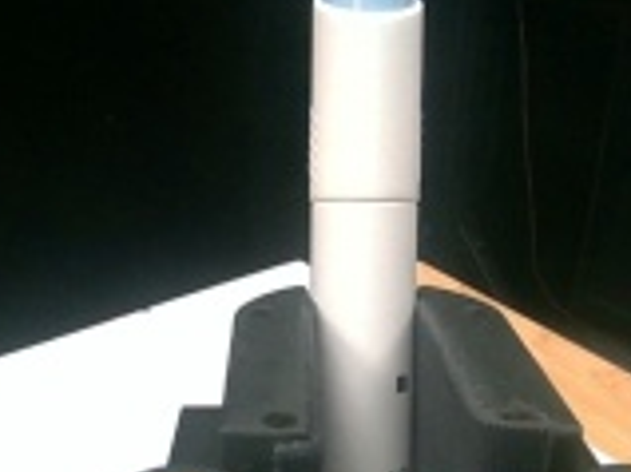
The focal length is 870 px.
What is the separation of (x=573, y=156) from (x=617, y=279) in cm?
26.5

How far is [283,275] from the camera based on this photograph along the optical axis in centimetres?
61.3

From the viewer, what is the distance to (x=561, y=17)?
1505mm

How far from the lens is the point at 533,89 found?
1.521m

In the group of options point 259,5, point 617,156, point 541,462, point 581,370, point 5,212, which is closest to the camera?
point 541,462

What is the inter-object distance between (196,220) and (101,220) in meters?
0.148

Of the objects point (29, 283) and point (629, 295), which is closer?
point (29, 283)

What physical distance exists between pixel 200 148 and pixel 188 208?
77 millimetres

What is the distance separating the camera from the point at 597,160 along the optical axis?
65.00 inches

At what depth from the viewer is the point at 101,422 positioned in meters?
0.457

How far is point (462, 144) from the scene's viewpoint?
148.1cm

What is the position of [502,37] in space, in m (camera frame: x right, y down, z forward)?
(0.303, -0.322, 1.461)

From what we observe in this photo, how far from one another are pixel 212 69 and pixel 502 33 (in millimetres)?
581

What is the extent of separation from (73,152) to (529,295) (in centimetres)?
102.1

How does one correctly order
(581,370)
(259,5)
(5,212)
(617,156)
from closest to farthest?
(581,370)
(5,212)
(259,5)
(617,156)

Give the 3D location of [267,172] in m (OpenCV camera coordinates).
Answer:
(-0.067, -0.086, 1.199)

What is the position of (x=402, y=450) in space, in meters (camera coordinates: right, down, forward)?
(0.010, 0.024, 0.095)

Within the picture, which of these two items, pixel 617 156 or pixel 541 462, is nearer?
pixel 541 462

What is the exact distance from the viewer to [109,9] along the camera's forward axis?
0.958m

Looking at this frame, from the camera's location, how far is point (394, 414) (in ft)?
0.305

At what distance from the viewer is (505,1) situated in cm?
143.5

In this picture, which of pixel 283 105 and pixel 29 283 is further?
pixel 283 105

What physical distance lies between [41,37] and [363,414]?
894 mm
